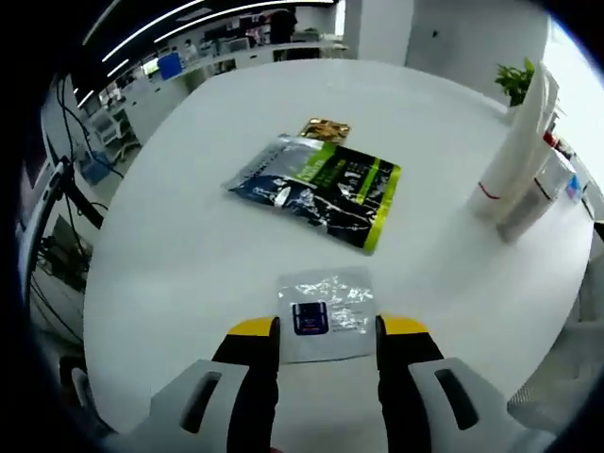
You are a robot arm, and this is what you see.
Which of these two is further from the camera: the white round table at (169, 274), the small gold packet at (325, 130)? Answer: the small gold packet
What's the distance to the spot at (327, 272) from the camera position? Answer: 145 mm
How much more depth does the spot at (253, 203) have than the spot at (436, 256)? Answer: 28 mm
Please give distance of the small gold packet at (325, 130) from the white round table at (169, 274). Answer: 250 mm
